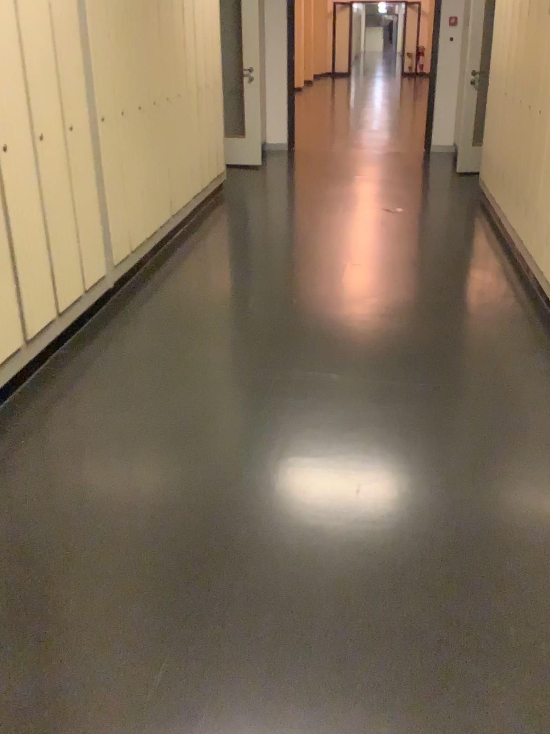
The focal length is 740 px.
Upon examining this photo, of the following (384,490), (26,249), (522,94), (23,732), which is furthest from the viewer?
(522,94)

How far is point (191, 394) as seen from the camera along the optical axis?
3.07 m

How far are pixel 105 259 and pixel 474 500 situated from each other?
8.06 feet

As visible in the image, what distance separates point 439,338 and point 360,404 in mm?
787

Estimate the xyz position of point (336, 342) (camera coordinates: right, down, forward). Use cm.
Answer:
(30, -12, 352)

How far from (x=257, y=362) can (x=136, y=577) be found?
1.43 m

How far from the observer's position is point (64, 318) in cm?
344

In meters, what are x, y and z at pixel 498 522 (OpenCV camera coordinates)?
(0.68, 0.47, 2.25)

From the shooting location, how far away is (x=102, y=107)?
3.78 m

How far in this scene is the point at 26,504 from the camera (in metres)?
2.37

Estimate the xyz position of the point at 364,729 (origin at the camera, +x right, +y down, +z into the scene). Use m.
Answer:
(0.19, 0.78, 1.62)

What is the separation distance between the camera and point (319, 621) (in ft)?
6.26

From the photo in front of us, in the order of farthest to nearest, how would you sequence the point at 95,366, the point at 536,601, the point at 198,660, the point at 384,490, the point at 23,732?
the point at 95,366 > the point at 384,490 > the point at 536,601 > the point at 198,660 > the point at 23,732

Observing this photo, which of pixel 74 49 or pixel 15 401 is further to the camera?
pixel 74 49

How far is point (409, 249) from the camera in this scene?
490 cm

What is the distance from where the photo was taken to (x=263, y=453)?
265 centimetres

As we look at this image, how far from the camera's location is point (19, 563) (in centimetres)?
213

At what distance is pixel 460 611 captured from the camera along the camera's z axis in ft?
6.33

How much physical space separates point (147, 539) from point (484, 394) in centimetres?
152

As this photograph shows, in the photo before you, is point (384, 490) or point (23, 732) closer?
point (23, 732)

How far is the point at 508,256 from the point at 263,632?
3627 millimetres

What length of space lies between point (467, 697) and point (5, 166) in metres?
2.35
